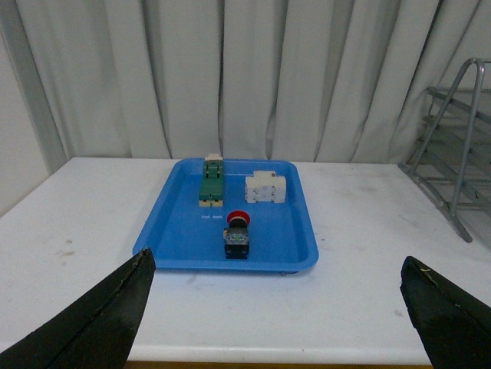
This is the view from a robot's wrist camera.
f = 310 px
### is the gripper right of the button
True or false?
True

### What forward advance puts the fingertips level with the button in cm?
28.5 cm

